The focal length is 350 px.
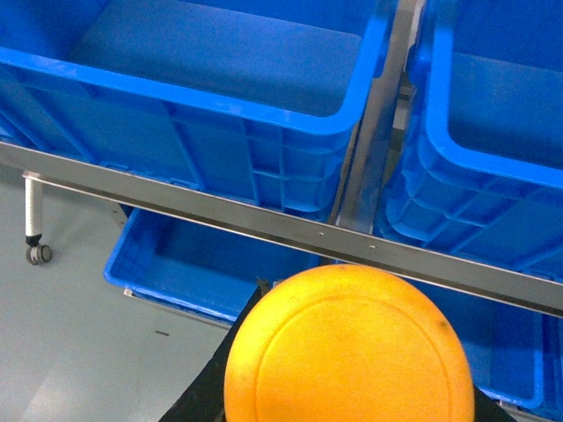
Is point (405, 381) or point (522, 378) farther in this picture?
point (522, 378)

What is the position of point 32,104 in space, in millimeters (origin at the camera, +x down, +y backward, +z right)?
(-103, -311, -227)

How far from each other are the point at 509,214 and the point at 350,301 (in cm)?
24.7

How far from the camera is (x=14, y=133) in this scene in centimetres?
37.6

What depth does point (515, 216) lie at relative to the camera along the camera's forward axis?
0.847ft

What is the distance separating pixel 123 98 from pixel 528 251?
34.7 cm

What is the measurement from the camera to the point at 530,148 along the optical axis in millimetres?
434

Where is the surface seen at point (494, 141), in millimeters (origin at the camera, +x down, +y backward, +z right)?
(-97, -437, 257)

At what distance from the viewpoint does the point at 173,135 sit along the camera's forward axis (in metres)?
0.283

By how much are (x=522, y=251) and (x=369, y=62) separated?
20.8cm

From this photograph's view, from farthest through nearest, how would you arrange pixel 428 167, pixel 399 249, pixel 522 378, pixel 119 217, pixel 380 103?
pixel 119 217, pixel 522 378, pixel 380 103, pixel 399 249, pixel 428 167

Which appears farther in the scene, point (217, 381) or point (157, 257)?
point (157, 257)

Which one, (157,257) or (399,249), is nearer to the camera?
(399,249)

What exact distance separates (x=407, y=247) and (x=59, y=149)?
1.281ft

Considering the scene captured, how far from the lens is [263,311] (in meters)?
0.065

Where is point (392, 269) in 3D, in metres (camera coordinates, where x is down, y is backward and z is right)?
(0.057, -0.404, 0.119)

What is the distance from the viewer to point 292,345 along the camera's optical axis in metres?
0.063

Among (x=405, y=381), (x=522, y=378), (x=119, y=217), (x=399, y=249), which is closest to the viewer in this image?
(x=405, y=381)

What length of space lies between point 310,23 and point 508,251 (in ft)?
1.325

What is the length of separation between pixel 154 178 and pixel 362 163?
0.224 m

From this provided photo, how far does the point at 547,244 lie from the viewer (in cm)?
28.0

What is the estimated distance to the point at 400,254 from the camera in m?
0.359

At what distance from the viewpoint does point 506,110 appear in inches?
17.93
